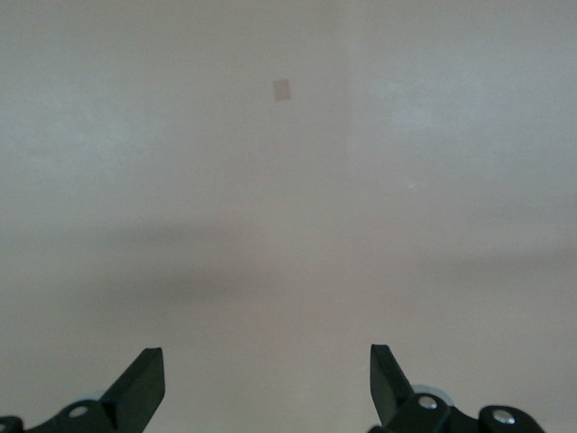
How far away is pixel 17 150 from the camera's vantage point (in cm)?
53.7

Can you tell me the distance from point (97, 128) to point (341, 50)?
386 mm

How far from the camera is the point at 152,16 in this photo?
50.3 cm

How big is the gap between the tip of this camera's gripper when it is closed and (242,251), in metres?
0.404

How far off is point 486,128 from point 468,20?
15.7 cm

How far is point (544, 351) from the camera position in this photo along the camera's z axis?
58.9 cm

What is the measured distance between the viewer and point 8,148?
0.536 m

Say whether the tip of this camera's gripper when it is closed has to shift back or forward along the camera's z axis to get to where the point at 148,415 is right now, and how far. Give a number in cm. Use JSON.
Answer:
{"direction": "back", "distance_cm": 3.1}

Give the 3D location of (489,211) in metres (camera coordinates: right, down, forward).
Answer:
(0.313, -0.014, 0.549)

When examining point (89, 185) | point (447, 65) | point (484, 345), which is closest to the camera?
point (447, 65)

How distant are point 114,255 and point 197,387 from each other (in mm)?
268

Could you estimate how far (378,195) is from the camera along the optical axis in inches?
21.49

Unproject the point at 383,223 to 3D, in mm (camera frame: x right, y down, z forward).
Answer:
(146, 5, 553)

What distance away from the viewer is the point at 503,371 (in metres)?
0.596

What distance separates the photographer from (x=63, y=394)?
609 mm

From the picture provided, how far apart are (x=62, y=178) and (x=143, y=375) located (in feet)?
1.734

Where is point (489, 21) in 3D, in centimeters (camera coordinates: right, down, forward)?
(28.6, -28.8, 50.1)

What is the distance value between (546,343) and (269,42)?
664 mm

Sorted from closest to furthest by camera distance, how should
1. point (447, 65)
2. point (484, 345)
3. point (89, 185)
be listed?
1. point (447, 65)
2. point (89, 185)
3. point (484, 345)

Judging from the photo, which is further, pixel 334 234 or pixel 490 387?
pixel 490 387

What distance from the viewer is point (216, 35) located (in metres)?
0.507

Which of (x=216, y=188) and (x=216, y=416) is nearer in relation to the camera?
(x=216, y=188)

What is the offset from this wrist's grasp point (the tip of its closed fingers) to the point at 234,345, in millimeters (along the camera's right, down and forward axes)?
(-85, 149, 427)

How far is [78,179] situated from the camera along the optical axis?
54.4 centimetres

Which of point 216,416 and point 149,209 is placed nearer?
point 149,209

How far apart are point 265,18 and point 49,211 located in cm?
45.0

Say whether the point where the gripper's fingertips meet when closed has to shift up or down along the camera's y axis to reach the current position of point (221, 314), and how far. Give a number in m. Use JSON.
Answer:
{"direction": "down", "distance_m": 0.094}
